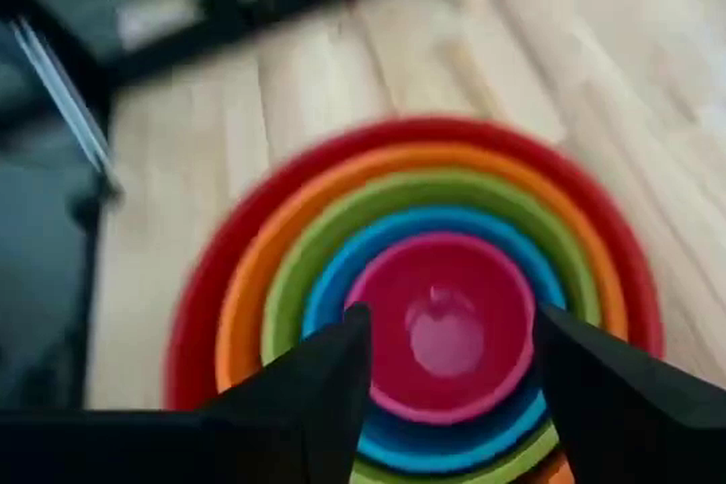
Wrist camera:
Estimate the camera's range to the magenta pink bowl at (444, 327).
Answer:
That's 0.278 meters.
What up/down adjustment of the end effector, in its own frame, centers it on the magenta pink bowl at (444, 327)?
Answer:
Move 0.091 meters down.
